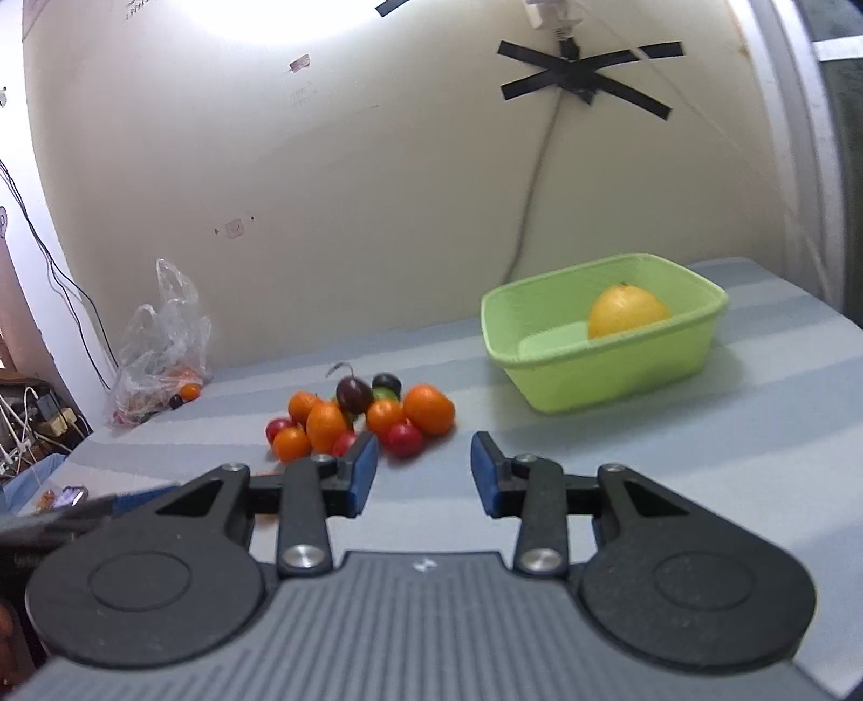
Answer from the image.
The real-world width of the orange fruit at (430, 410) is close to 4.0 centimetres.
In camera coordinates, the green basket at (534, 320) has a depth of 38.3 centimetres.
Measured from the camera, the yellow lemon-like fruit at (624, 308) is 24.3 centimetres away.
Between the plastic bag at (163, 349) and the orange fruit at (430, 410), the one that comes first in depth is the orange fruit.
